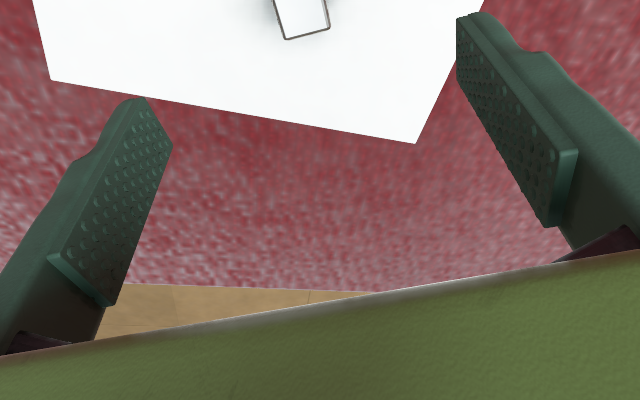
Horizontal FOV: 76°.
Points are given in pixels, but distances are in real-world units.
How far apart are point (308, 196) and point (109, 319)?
6.184 feet

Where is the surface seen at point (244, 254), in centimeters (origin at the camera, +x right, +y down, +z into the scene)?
(-8.1, 5.8, 43.9)

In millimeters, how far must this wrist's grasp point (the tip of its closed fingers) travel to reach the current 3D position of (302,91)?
170

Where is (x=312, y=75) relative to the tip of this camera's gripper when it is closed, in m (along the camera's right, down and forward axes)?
(0.001, -0.052, 0.156)

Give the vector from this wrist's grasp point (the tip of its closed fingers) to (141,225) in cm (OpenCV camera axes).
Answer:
(-4.7, 4.6, -1.7)

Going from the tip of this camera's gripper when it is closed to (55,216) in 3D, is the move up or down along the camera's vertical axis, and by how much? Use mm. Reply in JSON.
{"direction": "down", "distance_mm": 42}

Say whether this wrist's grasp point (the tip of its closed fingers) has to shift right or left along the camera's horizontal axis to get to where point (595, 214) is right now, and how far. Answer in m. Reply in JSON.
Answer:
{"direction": "right", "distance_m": 0.057}

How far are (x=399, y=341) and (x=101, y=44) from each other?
0.303 metres

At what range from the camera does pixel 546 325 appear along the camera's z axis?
0.042m

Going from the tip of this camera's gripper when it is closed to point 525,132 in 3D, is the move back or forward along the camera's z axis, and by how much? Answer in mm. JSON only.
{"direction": "back", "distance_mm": 51}

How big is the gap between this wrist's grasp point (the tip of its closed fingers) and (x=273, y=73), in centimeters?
16.5

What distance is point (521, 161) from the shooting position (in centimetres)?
9.6

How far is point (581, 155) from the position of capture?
0.248 ft

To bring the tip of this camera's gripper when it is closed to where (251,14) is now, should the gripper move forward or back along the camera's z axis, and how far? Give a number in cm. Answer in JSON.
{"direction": "forward", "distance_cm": 12.5}

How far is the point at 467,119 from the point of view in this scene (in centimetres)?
33.2

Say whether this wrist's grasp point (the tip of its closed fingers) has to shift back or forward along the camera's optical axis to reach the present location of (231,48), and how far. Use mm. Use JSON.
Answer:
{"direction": "forward", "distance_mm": 140}

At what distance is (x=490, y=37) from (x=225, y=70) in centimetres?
21.8

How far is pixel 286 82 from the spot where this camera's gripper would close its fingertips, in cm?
16.7

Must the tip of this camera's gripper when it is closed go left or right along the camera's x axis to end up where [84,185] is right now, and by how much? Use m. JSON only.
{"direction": "left", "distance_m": 0.055}

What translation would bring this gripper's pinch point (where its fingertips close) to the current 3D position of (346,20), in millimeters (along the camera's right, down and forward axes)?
(24, -80, 130)
